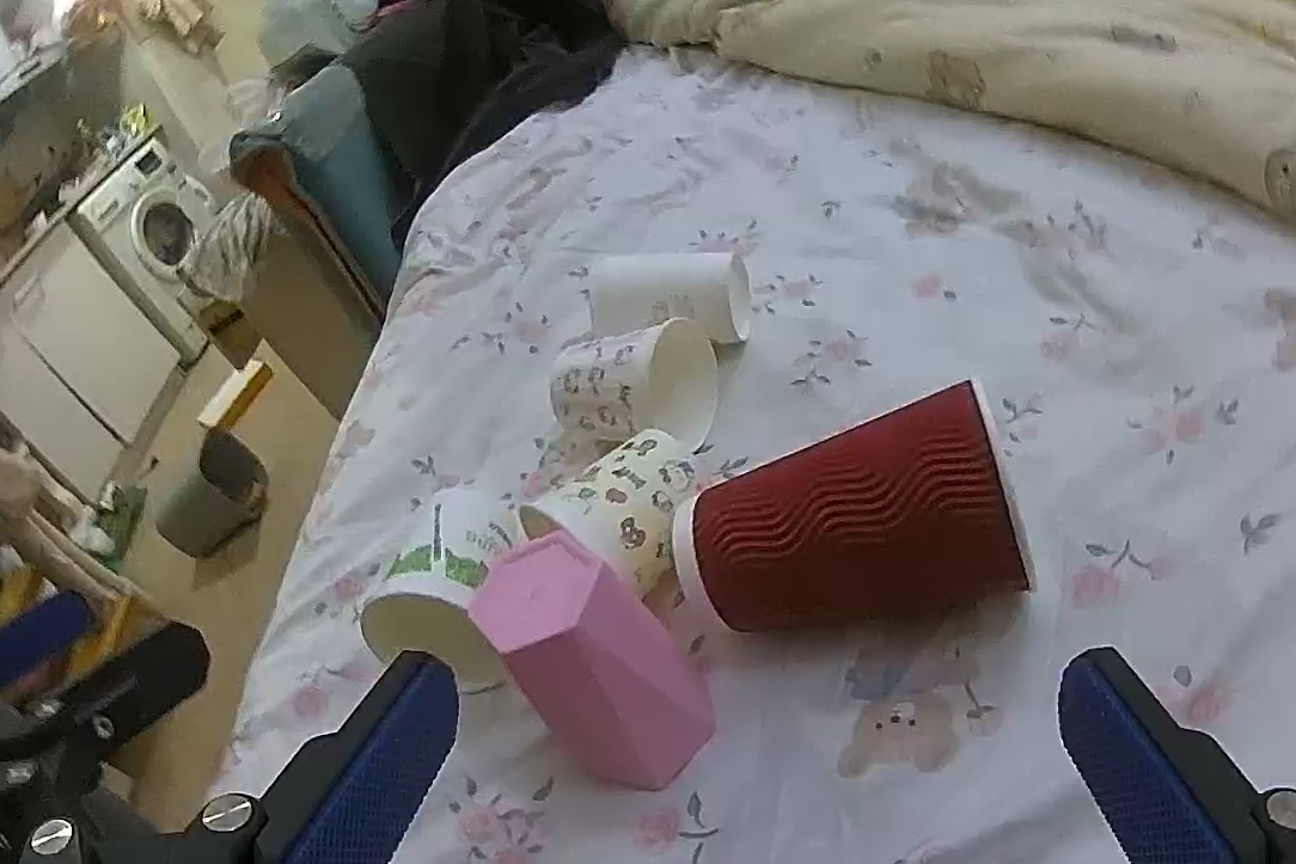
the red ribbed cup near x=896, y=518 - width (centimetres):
7
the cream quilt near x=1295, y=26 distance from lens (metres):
0.39
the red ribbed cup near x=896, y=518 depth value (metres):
0.25
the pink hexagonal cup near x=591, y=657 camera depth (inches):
9
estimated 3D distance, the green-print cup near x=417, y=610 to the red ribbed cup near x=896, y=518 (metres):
0.21
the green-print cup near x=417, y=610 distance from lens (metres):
0.29
